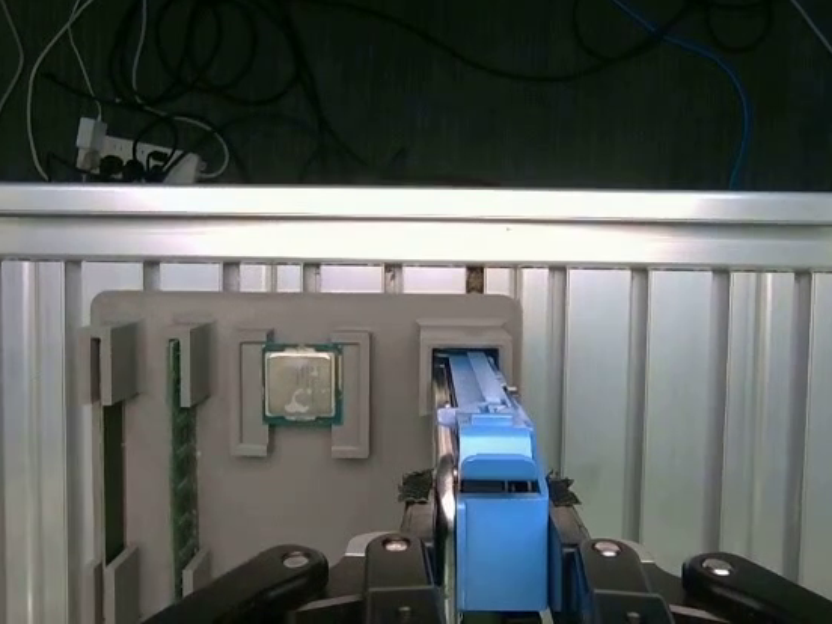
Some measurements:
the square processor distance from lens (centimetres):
27.1
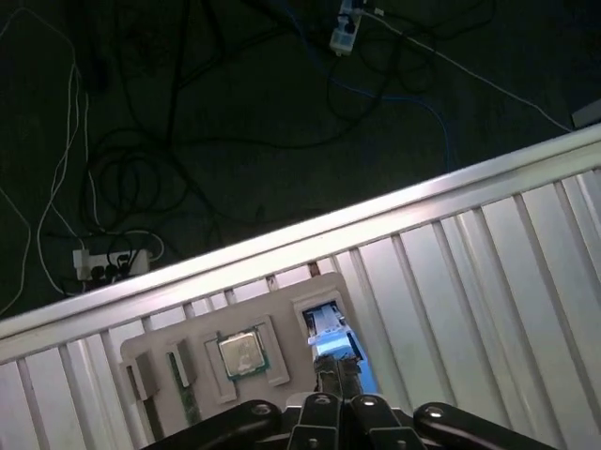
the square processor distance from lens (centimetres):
31.1
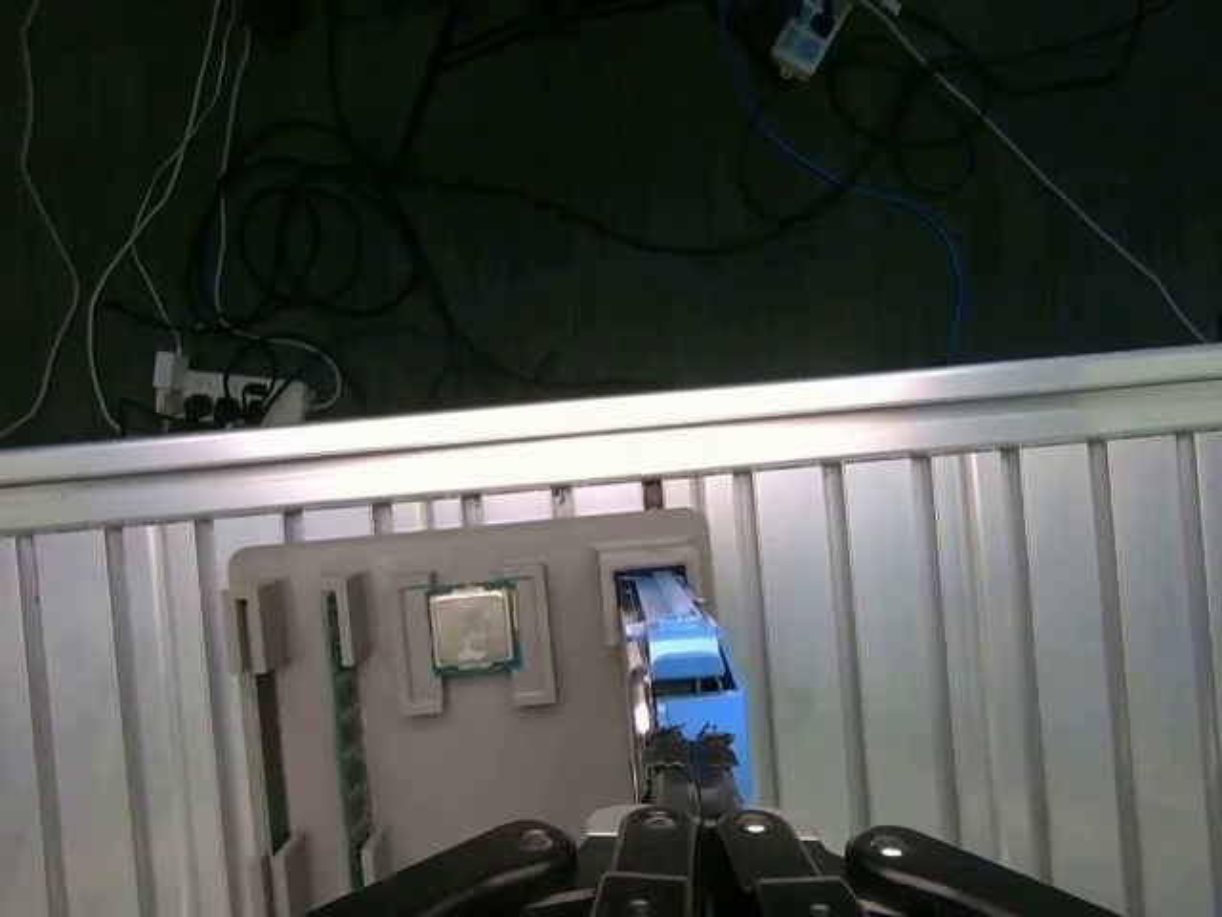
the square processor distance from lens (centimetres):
31.0
